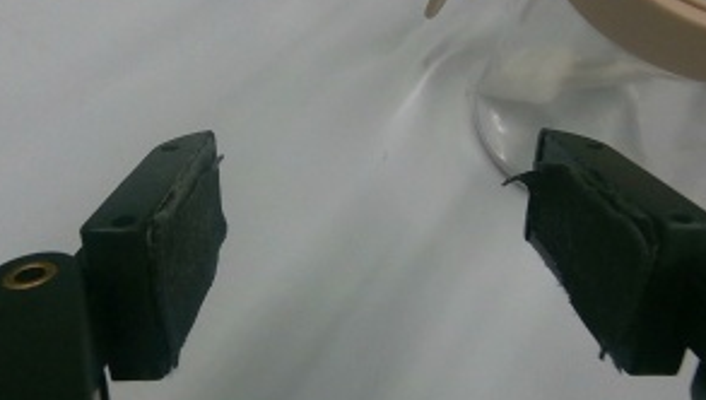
what depth is the spot at <555, 350> at
In mm, please. No need to be exact. Answer in a sentence. Answer: The distance between the lens and the spot at <555, 350> is 178 millimetres.
Report the depth value at the spot at <85, 39>. In mm, please. No need to be exact. Answer in a sentence. Answer: In this image, the depth of the spot at <85, 39> is roughly 196 millimetres.
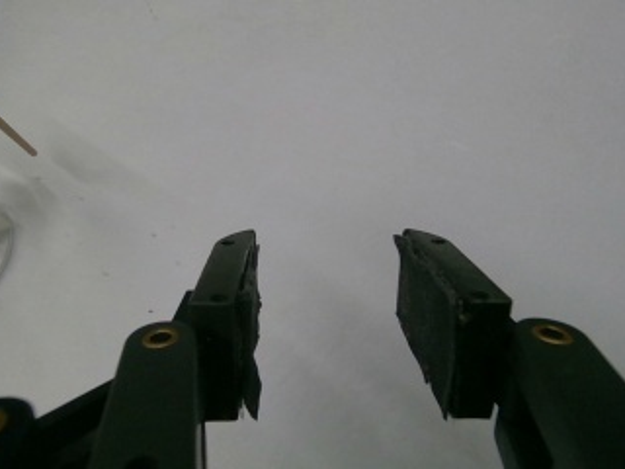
what depth is the spot at <571, 255> at
In mm, please. No need to be exact. Answer in a sentence. Answer: The distance between the lens and the spot at <571, 255> is 166 millimetres.
Report the depth value at the spot at <411, 393>. In mm, please. No need to be exact. Answer in a sentence. Answer: In this image, the depth of the spot at <411, 393> is roughly 146 millimetres.
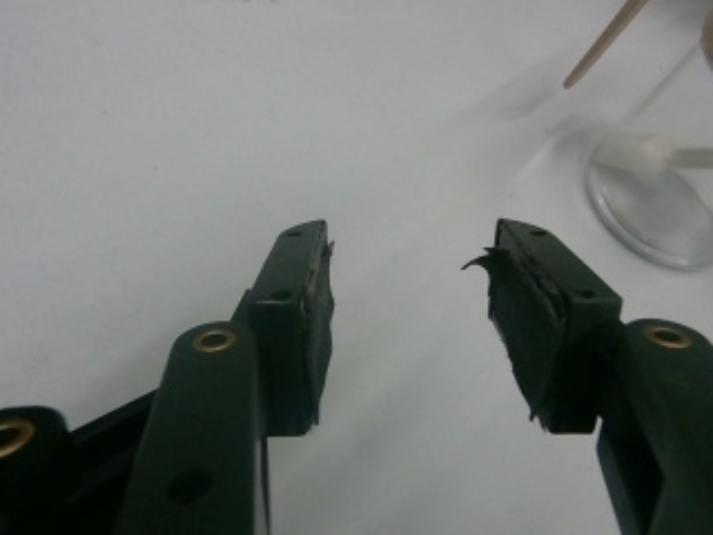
what depth is the spot at <406, 65> at
In mm, please. No need to be exact. Answer in a sentence. Answer: The distance between the lens and the spot at <406, 65> is 246 millimetres.
Report the depth value at the spot at <645, 174>. In mm, please. No need to be exact. Answer in a sentence. Answer: In this image, the depth of the spot at <645, 174> is roughly 203 millimetres.
